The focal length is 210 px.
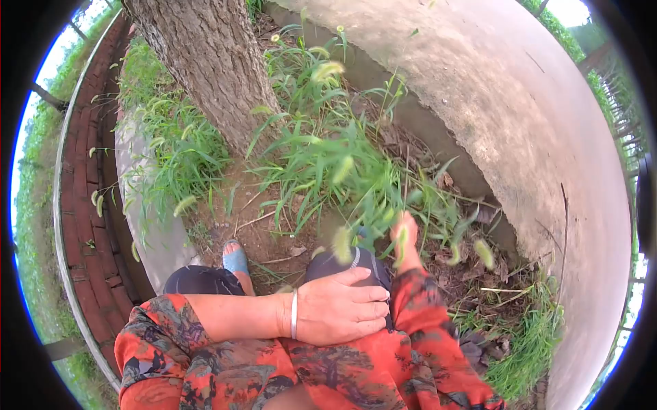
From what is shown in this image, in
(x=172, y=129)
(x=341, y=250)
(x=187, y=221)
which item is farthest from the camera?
(x=187, y=221)

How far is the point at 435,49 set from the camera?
0.570 metres

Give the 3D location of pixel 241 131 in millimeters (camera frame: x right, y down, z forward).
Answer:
(-202, -166, 414)

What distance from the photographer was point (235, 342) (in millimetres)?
189

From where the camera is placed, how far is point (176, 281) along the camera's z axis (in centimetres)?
25.7

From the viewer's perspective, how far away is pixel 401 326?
0.279 m

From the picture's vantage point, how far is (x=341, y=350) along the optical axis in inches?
7.05

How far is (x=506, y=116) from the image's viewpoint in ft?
1.724

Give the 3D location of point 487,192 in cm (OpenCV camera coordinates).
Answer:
(45.6, -4.2, 50.1)

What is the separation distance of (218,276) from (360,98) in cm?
68.9

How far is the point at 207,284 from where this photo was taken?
288 millimetres

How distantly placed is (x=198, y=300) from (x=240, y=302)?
57 millimetres

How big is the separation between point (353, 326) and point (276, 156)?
52.5cm

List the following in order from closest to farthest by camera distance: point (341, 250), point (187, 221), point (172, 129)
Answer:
point (341, 250)
point (172, 129)
point (187, 221)

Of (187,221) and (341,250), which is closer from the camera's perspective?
(341,250)

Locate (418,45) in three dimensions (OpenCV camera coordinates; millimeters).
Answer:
(317, -601, 568)

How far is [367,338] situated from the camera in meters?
0.191

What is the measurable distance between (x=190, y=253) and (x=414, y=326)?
0.762 metres

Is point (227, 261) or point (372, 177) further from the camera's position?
point (227, 261)

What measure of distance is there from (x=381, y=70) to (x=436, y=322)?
27.70 inches

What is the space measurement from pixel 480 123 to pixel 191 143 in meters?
0.921

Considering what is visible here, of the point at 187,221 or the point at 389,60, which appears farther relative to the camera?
the point at 187,221

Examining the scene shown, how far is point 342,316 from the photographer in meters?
0.202
